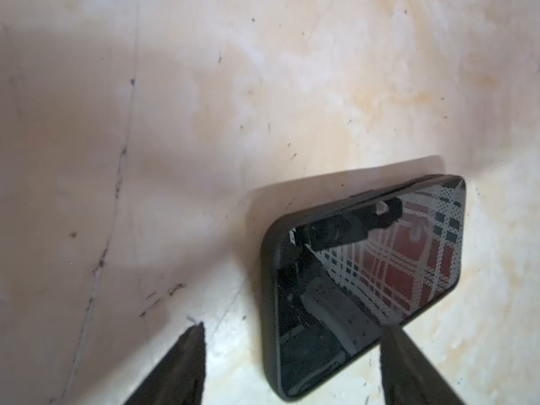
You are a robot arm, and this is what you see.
What is the lateral distance, with direction, from the gripper tips to the phone at (366, 277)? (in centimetres) Format: JSON Count left as positive.
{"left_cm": -3.6}

Given the gripper's current pointing direction, how far ahead of the fingertips is the phone at (366, 277)? (in centimetres) Format: JSON
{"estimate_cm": 4.8}

